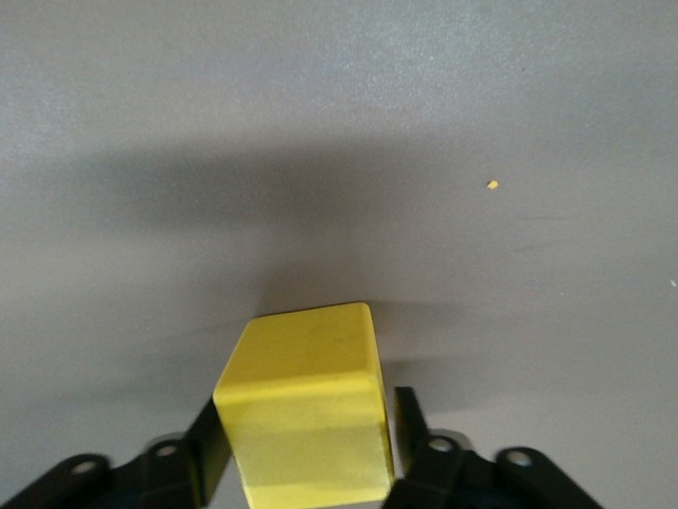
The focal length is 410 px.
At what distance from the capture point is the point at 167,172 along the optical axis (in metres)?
0.147

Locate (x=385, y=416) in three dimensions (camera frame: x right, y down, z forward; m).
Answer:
(0.013, 0.048, 0.122)

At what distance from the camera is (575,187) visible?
0.144m

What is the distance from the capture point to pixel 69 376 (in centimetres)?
17.6

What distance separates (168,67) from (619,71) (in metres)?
0.148

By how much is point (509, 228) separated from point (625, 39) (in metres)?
0.069

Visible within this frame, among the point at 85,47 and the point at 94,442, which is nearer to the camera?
the point at 85,47

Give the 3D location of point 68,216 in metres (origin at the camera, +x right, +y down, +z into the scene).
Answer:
(-0.103, -0.015, 0.153)

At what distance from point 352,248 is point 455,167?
47 mm

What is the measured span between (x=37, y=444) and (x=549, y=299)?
0.769ft

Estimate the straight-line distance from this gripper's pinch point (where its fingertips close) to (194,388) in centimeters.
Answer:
5.4

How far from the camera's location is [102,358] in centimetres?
17.3

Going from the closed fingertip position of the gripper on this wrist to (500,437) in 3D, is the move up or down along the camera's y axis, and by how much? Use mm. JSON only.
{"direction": "down", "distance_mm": 20}

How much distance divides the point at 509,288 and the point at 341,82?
9.8 centimetres

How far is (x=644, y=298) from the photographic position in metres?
0.157

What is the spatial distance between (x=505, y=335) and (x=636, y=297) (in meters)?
0.051

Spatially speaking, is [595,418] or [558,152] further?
[595,418]

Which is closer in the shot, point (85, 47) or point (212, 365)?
point (85, 47)

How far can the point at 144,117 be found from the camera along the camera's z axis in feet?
0.463

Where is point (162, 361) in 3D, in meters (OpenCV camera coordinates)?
(-0.076, 0.044, 0.172)

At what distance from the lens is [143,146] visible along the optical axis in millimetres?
144

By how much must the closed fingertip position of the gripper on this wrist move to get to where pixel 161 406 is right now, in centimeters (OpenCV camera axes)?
(-6.9, 0.7, 1.6)

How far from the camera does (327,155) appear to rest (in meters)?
0.144

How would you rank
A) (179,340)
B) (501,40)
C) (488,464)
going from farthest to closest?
(179,340) → (501,40) → (488,464)

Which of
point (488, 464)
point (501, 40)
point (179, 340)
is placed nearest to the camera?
point (488, 464)

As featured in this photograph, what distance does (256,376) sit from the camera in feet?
0.403

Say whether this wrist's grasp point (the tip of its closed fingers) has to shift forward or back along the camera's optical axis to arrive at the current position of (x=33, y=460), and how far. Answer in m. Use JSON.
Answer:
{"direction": "forward", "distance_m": 0.028}
